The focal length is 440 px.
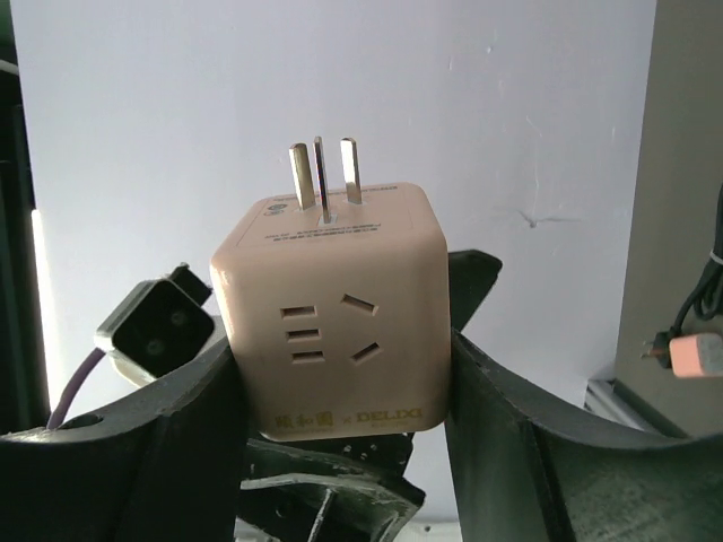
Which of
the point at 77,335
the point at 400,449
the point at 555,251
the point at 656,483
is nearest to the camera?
the point at 656,483

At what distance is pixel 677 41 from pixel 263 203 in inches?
24.04

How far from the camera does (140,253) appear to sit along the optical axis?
725mm

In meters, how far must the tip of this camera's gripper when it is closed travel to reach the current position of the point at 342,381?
0.040

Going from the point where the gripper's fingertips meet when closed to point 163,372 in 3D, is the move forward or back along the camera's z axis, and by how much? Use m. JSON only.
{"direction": "forward", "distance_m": 0.065}

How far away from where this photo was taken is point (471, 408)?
0.351 ft

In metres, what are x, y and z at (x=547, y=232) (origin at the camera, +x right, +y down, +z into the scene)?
(0.291, -0.067, 0.689)

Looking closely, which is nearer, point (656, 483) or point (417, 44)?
point (656, 483)

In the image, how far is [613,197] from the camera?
26.39 inches

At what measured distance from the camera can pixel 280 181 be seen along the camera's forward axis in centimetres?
69.3

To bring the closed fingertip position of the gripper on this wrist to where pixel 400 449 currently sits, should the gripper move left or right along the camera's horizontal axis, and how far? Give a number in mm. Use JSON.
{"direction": "right", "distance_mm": 21}

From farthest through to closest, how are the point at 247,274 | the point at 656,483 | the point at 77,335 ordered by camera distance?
the point at 77,335
the point at 247,274
the point at 656,483

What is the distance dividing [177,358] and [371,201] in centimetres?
15.0

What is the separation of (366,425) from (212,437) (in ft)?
0.127

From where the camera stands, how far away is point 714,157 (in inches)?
17.85

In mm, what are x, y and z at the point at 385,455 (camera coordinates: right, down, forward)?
(11, 79, 192)

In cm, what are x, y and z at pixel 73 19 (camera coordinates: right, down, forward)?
(-43.0, -38.2, 65.5)

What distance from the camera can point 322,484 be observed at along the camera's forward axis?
151 mm

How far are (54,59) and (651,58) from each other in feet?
2.790

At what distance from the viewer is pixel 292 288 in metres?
0.099

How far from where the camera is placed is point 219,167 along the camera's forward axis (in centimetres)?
69.0

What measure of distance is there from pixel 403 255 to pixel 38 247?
2.900 feet

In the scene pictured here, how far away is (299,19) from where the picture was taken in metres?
0.645

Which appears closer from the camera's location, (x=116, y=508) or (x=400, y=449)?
(x=116, y=508)

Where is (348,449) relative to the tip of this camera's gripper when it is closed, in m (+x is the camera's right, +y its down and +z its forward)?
(-0.002, 0.056, 0.042)

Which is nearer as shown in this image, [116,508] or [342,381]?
[116,508]
